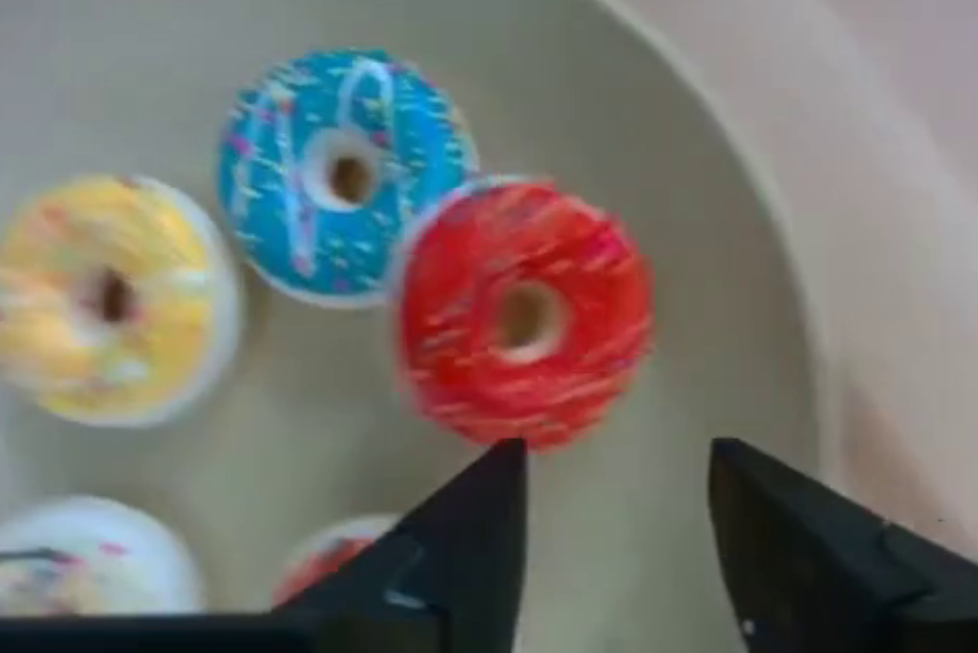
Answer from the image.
Operator: Estimate depth: the blue donut at column 343, row 111. In mm, please. Roughly is fine.
Robot: ~122 millimetres
Operator: How should I move — left/right, up/down — so the gripper aims at the yellow donut at column 105, row 293? In mm, please. Roughly is fine.
Robot: left 99 millimetres, up 23 millimetres
Operator: teleop check: sideways distance from claw to the small red-topped donut at column 522, row 276? In mm, please. Roughly is fine.
Robot: left 19 millimetres
